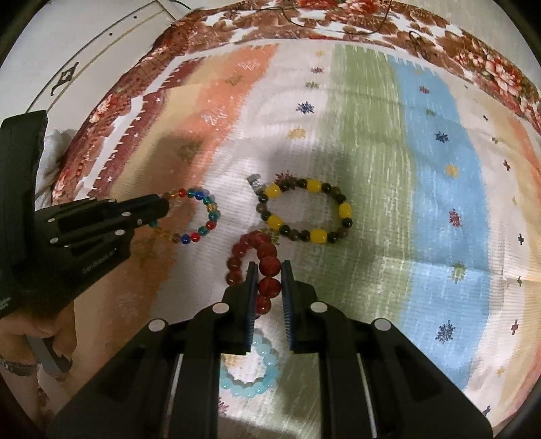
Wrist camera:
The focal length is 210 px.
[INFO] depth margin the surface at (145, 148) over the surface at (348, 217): 10 cm
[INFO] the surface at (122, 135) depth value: 31 cm
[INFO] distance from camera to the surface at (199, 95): 29 cm
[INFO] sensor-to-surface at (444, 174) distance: 17 cm
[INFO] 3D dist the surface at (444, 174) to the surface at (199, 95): 38 cm
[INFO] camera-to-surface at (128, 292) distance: 18 cm
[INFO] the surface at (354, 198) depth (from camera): 18 cm
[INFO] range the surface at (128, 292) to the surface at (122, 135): 31 cm
